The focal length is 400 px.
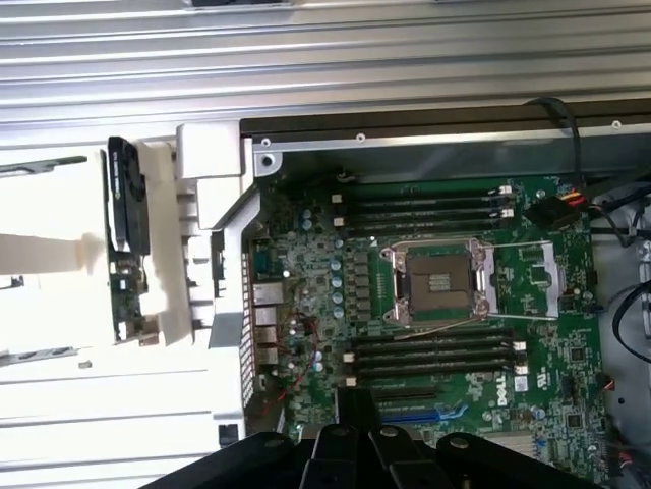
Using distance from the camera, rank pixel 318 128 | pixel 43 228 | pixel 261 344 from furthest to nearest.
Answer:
pixel 43 228
pixel 261 344
pixel 318 128

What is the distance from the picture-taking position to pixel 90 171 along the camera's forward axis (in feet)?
1.20

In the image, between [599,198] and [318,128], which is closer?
[318,128]

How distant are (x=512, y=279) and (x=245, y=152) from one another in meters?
0.27

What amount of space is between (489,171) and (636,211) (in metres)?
0.16

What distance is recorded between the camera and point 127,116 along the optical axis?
1.258 ft

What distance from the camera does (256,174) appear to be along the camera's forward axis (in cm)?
21.3

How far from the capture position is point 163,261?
1.184 feet

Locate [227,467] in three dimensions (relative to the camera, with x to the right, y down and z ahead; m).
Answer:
(-0.022, 0.049, 0.090)

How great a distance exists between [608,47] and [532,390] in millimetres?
333

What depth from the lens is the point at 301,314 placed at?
0.36 meters

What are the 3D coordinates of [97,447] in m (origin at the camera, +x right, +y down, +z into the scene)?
(-0.212, 0.185, 0.369)

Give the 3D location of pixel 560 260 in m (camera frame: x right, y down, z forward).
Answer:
(0.215, 0.010, 0.362)

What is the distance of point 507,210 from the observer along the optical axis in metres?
0.35

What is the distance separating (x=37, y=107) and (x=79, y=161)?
0.09 metres

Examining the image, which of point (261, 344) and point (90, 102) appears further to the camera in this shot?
point (90, 102)

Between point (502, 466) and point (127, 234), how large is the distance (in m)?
0.29

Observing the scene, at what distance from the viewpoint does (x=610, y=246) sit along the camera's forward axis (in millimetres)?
371

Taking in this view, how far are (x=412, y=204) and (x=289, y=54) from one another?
0.19 metres

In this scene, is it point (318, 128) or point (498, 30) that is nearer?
point (318, 128)

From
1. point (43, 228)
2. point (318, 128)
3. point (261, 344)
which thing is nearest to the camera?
point (318, 128)

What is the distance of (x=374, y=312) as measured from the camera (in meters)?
0.36

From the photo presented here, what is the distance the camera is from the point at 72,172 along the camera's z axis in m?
0.36
